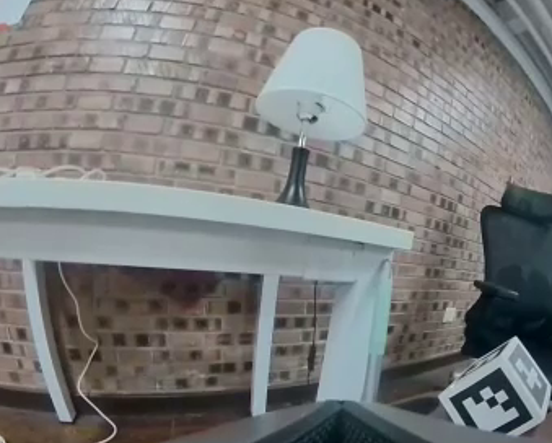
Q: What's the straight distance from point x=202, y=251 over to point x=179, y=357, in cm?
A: around 73.7cm
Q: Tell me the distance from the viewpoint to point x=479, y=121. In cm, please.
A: around 112.4cm
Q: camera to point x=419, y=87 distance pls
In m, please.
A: around 0.995m
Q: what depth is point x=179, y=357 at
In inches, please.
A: around 30.6in
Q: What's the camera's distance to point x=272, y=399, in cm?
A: around 84.9cm
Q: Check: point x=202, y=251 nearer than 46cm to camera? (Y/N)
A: Y
